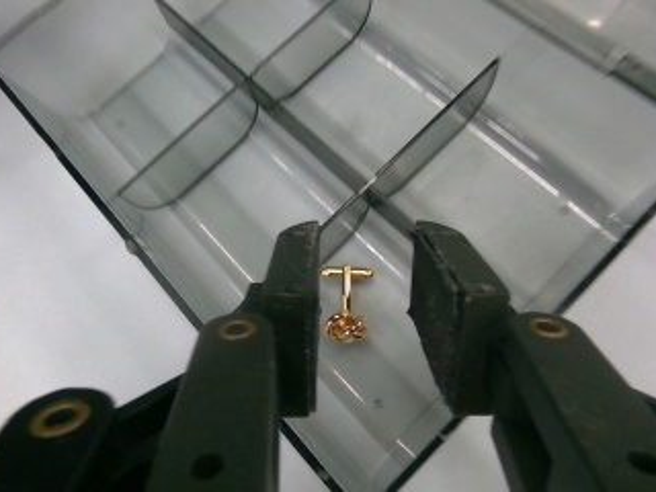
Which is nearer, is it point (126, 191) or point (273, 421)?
point (273, 421)

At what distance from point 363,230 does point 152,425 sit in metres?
0.104

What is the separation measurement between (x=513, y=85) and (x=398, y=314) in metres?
0.095

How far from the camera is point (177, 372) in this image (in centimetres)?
15.8

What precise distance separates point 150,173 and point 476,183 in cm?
11.2

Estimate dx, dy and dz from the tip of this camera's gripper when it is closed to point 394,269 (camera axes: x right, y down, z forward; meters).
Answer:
(0.010, 0.002, 0.039)

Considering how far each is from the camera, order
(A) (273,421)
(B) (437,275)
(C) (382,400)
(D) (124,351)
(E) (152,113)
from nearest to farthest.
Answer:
1. (A) (273,421)
2. (B) (437,275)
3. (C) (382,400)
4. (D) (124,351)
5. (E) (152,113)

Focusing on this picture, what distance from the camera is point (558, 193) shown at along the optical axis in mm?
149

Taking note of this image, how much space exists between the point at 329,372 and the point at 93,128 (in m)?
0.143

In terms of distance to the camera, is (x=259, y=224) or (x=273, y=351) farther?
(x=259, y=224)

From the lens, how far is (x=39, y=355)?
0.554 ft

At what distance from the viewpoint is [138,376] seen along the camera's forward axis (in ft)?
0.523

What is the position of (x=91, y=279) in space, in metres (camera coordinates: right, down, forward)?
(-0.091, 0.013, 0.174)

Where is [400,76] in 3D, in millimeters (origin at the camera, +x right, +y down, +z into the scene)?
(28, -66, 171)

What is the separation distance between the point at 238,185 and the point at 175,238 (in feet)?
0.102

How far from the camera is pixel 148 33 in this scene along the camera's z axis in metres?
0.201

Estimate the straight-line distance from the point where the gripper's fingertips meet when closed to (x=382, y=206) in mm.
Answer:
39

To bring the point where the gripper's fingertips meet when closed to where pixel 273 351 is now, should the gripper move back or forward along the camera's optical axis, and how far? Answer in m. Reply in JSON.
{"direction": "back", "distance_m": 0.046}

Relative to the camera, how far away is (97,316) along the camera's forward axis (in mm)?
169

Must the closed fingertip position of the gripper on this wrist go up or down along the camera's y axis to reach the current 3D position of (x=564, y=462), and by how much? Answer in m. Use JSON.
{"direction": "down", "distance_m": 0.018}

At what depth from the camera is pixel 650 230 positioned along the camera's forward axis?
0.142 m

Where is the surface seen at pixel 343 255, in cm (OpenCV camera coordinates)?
(0.5, 0.3, 15.5)

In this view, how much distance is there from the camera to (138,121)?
0.188 metres

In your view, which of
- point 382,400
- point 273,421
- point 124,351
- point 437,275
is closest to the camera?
point 273,421

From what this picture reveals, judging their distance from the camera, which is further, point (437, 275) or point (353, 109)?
point (353, 109)

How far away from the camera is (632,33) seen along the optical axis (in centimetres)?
16.2

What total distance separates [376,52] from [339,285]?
0.095 meters
